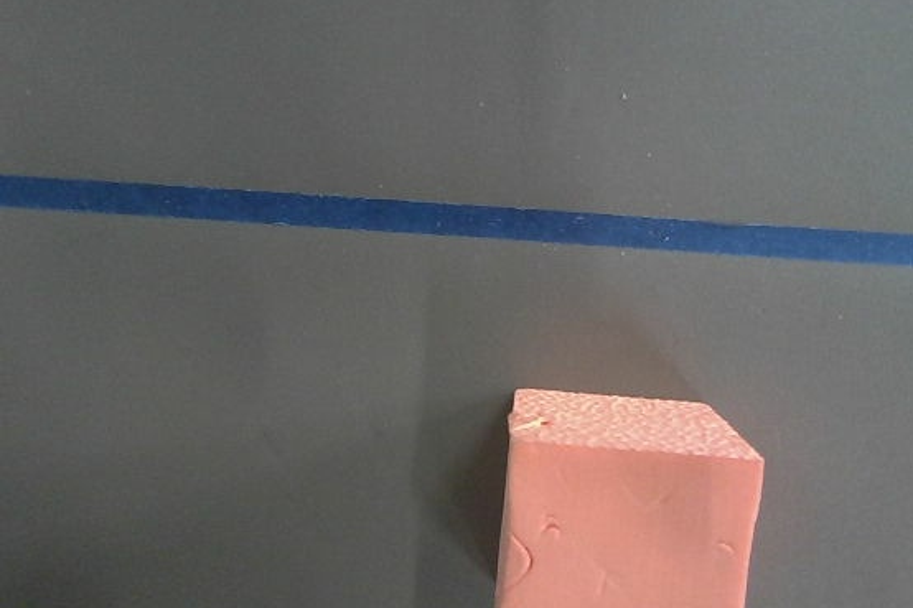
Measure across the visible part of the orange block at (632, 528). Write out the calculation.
True size ~ 5.6 cm
Edges: (505, 519), (751, 538)
Size in pixels = sqrt((751 - 505)**2 + (538 - 519)**2) = 247 px
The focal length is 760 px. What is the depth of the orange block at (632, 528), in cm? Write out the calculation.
Depth = focal length * true size / size in pixels = 760 * 5.6 / 247 = 17.2 cm
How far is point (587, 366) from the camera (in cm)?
23.7
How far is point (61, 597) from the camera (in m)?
0.238
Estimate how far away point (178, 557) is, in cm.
23.8
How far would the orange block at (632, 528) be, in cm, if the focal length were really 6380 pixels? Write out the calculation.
Depth = focal length * true size / size in pixels = 6380 * 5.6 / 247 = 144.6 cm
